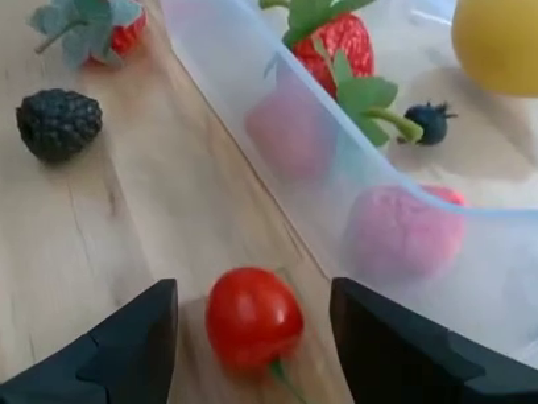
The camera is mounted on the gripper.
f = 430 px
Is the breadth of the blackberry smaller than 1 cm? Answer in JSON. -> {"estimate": false}
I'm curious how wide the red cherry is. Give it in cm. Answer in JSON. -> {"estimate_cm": 2.4}
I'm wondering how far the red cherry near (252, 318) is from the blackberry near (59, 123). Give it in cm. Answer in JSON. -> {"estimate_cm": 8.7}
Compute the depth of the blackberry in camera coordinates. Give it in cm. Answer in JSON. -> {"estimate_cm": 13.6}
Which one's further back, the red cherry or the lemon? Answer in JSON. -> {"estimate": "lemon"}
